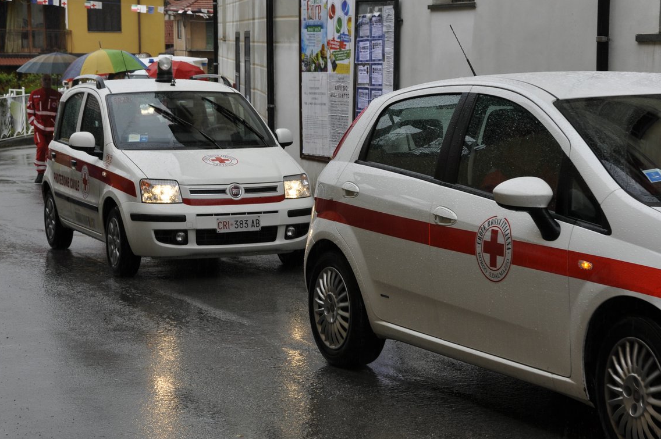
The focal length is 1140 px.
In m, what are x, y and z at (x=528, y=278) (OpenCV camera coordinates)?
(0.91, 0.27, 5.24)

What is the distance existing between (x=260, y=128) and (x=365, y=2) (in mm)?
4282

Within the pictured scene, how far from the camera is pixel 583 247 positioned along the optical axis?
497 cm

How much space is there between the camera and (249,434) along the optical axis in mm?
5615

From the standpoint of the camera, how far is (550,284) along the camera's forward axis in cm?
513

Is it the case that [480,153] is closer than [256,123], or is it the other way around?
[480,153]

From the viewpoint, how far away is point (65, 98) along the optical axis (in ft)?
40.9

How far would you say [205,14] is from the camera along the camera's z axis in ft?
219

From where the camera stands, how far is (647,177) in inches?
198

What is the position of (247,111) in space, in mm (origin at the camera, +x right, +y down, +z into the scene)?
(-842, -1086, 11544)

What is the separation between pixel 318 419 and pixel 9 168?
19058 millimetres

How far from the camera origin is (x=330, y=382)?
21.8 feet

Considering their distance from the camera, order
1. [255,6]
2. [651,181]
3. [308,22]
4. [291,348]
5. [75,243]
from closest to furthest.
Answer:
[651,181]
[291,348]
[75,243]
[308,22]
[255,6]

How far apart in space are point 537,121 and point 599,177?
1.87 ft

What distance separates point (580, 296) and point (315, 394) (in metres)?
1.93

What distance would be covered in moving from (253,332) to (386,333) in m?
1.86

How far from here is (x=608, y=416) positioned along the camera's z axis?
4951 mm

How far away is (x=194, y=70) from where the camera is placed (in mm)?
25896

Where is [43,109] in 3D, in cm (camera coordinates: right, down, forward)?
(-507, -195, 2025)

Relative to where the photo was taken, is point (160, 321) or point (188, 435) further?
point (160, 321)

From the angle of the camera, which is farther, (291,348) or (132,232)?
(132,232)

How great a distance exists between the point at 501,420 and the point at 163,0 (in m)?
54.6

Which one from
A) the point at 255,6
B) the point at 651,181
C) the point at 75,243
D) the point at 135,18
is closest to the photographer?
the point at 651,181
